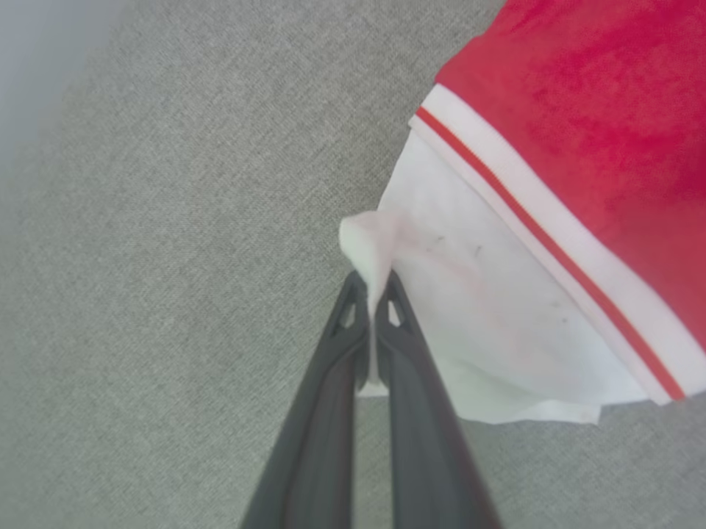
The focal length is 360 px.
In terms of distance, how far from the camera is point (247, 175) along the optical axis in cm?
16.1

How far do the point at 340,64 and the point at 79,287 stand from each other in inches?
6.61

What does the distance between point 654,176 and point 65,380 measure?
0.27 metres

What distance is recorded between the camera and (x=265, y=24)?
0.16 metres

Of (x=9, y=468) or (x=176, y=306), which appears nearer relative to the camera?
(x=176, y=306)

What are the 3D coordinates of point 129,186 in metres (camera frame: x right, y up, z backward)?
(-0.108, 0.038, -0.181)

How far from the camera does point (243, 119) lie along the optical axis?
16.2 centimetres

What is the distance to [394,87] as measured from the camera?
142mm

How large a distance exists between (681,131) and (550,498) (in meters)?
0.14

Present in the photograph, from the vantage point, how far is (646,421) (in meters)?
0.12

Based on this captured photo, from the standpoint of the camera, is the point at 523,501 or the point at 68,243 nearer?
the point at 523,501

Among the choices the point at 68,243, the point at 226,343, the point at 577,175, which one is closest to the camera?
the point at 577,175

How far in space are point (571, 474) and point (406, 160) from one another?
135 millimetres

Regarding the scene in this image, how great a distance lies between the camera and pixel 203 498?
17.1 centimetres

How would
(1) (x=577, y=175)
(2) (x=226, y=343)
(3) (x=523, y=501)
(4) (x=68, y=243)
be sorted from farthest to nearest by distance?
(4) (x=68, y=243) > (2) (x=226, y=343) > (3) (x=523, y=501) > (1) (x=577, y=175)

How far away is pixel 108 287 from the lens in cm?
18.4

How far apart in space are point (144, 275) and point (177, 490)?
102mm

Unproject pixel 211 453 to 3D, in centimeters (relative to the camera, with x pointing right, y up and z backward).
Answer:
(-6.4, -8.5, -16.9)

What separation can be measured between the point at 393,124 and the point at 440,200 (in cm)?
4.0

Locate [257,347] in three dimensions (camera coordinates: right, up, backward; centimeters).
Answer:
(-4.1, -3.6, -16.0)

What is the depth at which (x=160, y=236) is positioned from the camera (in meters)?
0.17

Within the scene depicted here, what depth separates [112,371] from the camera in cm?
18.3

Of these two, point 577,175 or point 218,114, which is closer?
point 577,175
